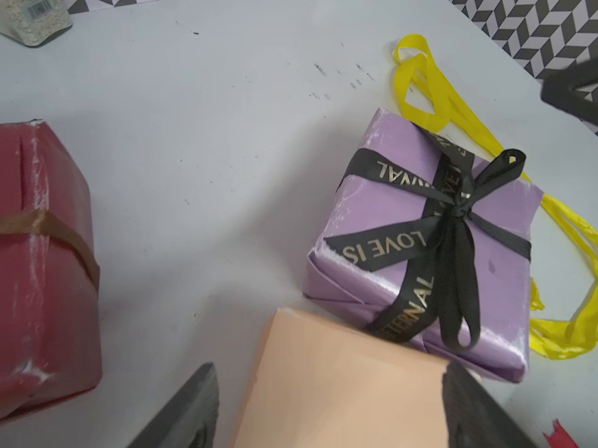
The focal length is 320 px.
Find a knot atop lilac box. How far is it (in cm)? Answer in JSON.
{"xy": [418, 270], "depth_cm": 19.1}
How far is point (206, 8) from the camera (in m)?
0.40
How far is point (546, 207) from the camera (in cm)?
35.3
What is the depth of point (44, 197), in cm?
16.5
